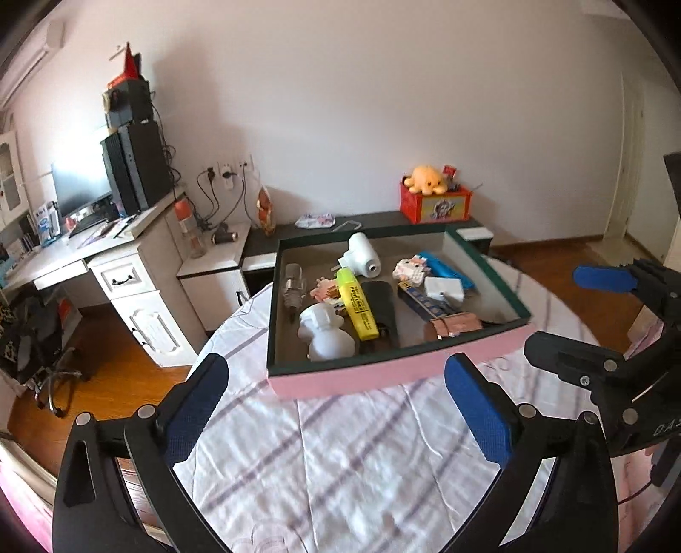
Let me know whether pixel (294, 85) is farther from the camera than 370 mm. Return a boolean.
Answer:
True
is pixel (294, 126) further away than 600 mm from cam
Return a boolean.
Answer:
True
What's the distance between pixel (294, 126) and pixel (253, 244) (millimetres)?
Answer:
576 mm
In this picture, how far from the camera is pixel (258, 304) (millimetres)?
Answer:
359 mm
